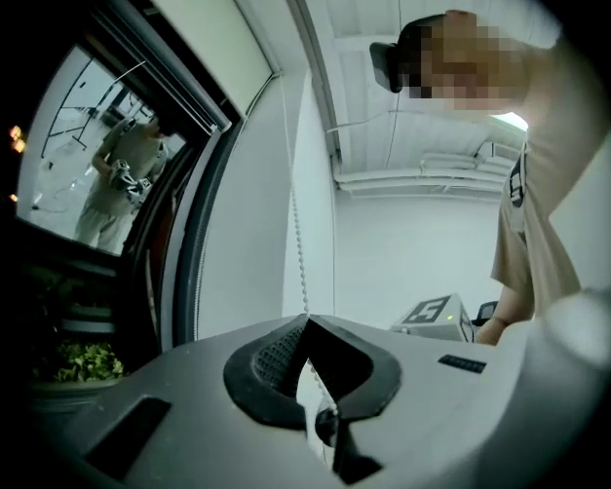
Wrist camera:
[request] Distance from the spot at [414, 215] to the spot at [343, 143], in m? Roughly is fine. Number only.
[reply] 1.3
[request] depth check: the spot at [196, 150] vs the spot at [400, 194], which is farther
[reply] spot at [400, 194]
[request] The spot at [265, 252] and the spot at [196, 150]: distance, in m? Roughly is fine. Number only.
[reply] 0.4
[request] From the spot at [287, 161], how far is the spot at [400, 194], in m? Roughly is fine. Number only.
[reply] 2.1
